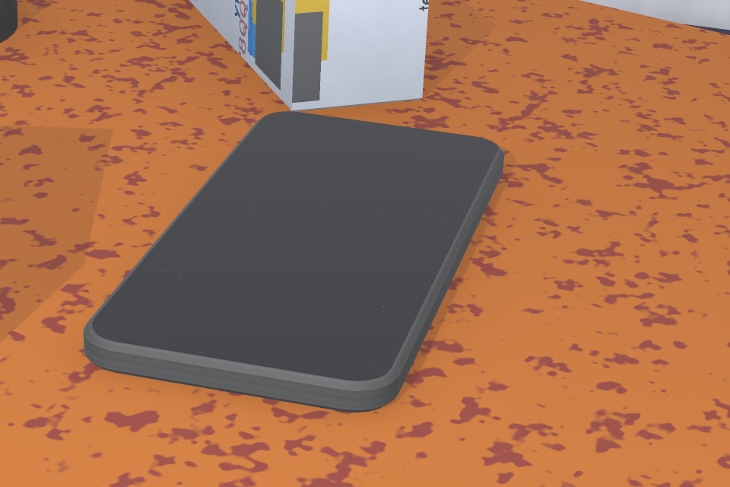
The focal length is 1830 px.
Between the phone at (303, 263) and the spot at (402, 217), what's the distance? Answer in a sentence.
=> Measured point to point, the phone at (303, 263) and the spot at (402, 217) are 40 millimetres apart.
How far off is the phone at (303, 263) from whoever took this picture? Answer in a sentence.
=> From where the picture was taken, the phone at (303, 263) is about 463 millimetres away.
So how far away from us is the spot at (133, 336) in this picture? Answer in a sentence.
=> The spot at (133, 336) appears at a camera distance of 424 millimetres.
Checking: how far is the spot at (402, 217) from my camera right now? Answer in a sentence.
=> From the lens, the spot at (402, 217) is about 491 millimetres away.
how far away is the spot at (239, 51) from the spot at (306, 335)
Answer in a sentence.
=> Taking depth into account, the spot at (306, 335) and the spot at (239, 51) are 214 millimetres apart.
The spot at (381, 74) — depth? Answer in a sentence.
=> The estimated depth of the spot at (381, 74) from the camera is 584 millimetres.
